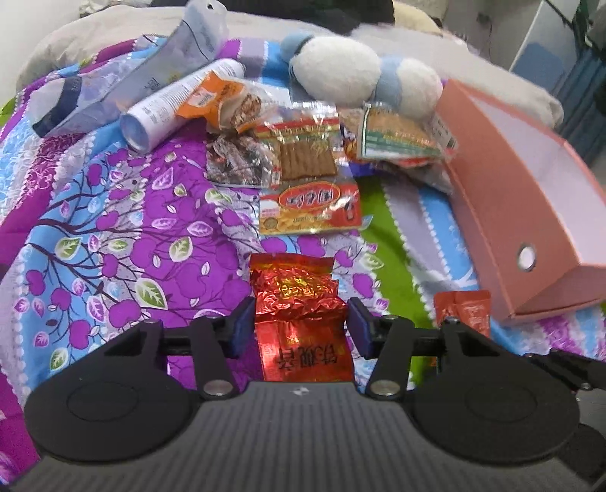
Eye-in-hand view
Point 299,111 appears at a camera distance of 12.5in.
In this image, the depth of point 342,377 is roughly 5.2in.
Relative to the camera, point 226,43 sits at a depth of 15.3in.
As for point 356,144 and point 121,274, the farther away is point 356,144.
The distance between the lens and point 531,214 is 7.6in.
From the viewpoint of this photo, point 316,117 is 12.3in away.
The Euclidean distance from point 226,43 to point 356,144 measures 12.4in.
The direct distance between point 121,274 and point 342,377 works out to 7.1in.
